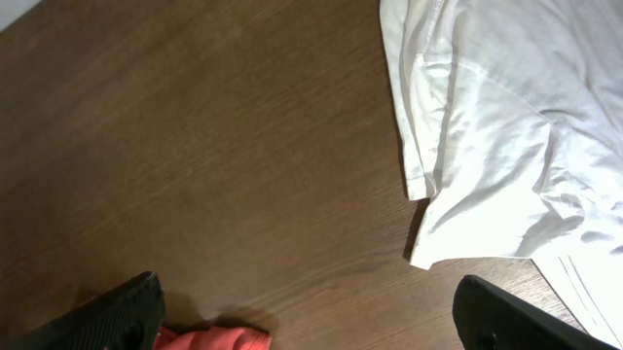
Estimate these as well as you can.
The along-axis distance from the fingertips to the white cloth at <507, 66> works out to 0.227 m.
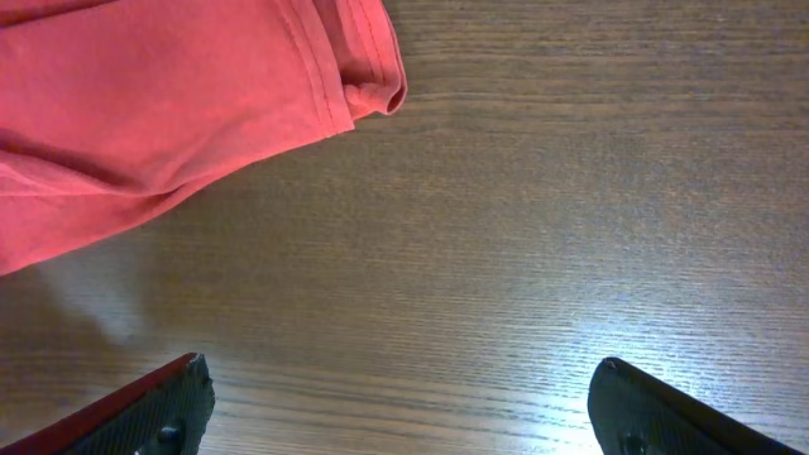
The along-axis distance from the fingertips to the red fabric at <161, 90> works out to 0.142 m.
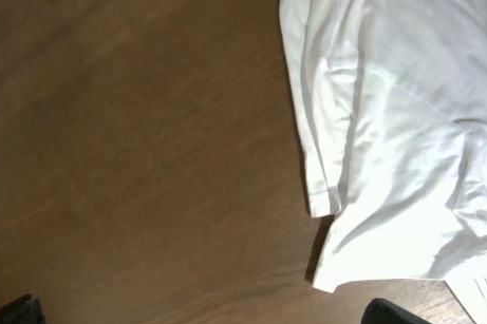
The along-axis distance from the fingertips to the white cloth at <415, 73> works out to 0.227 m.
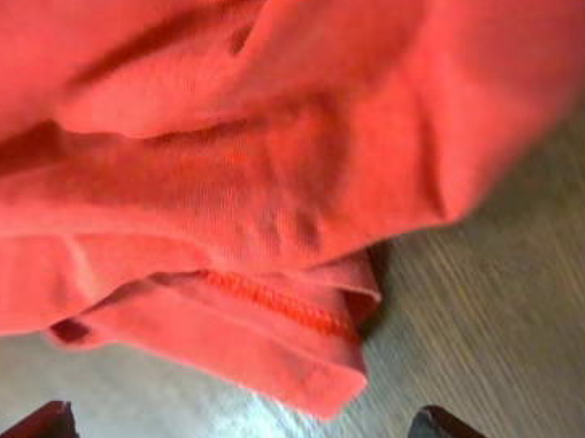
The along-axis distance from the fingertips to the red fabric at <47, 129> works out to 0.073 m.
